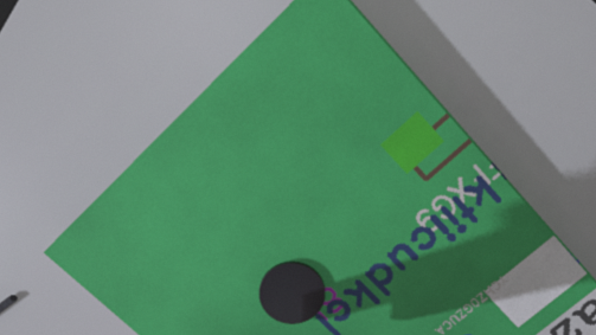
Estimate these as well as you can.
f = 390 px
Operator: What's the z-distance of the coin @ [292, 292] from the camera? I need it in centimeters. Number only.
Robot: 13.6
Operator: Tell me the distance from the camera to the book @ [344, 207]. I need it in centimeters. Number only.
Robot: 13.1
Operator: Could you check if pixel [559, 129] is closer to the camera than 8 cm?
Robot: No
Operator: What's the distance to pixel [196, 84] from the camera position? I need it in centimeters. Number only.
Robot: 13.4
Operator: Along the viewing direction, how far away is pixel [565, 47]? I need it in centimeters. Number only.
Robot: 12.8
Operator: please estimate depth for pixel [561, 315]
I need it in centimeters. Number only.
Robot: 13.7
